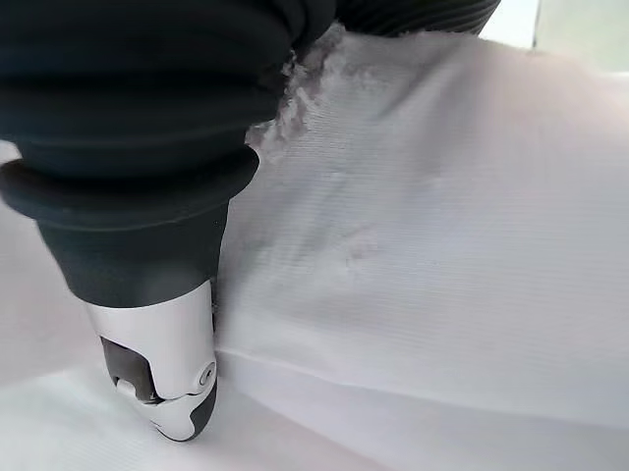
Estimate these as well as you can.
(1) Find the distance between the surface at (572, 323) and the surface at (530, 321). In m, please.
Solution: roughly 0.009 meters
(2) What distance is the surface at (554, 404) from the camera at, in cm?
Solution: roughly 8.1 centimeters
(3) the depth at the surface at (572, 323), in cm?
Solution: roughly 7.9 centimeters
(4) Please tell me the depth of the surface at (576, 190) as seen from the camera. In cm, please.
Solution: roughly 9.0 centimeters
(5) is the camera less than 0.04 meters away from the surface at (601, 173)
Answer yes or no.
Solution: no
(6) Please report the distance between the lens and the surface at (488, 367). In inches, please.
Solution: roughly 3.3 inches
